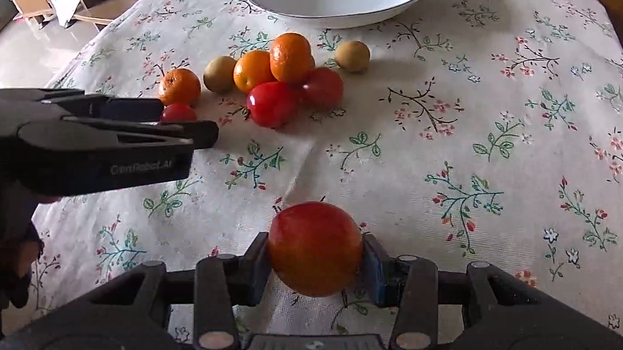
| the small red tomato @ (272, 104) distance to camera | 21.1 centimeters |
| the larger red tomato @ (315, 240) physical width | 3.6 centimeters |
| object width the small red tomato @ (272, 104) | 3.3 centimeters |
